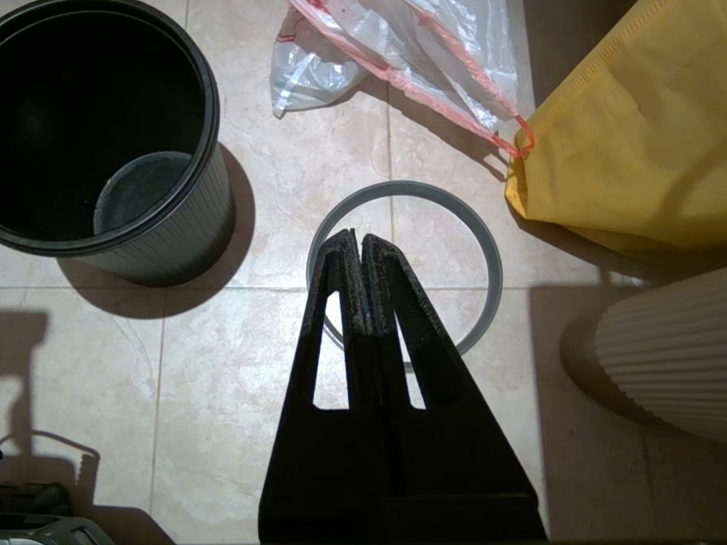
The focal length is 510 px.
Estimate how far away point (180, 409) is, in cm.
63.6
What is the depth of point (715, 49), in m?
0.390
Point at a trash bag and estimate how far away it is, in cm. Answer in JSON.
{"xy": [421, 30], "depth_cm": 59.5}
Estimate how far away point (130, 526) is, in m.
0.605
